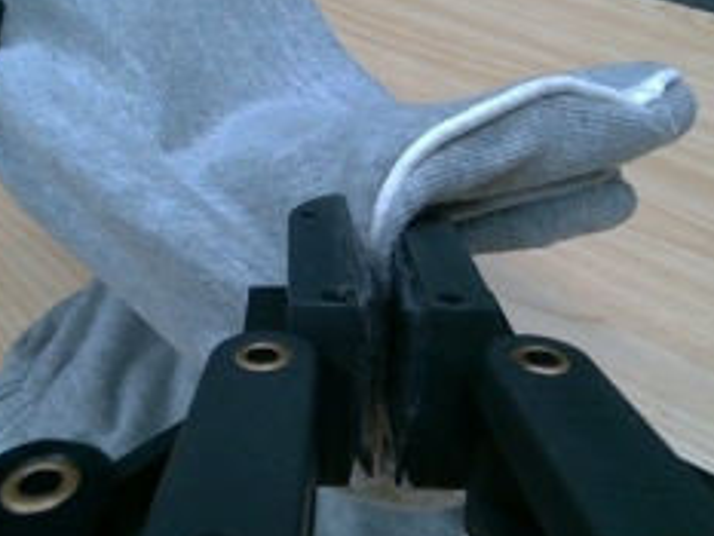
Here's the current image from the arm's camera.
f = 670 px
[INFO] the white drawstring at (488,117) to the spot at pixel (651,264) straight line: 225 mm
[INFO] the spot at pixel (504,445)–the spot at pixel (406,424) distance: 17 mm
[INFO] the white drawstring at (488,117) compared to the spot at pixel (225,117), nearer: the white drawstring at (488,117)
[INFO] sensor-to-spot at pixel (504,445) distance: 67 mm
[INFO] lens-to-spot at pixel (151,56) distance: 171 mm
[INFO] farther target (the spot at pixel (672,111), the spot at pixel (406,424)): the spot at pixel (672,111)
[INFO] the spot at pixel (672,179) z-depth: 322 mm
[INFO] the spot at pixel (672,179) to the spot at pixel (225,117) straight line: 234 mm
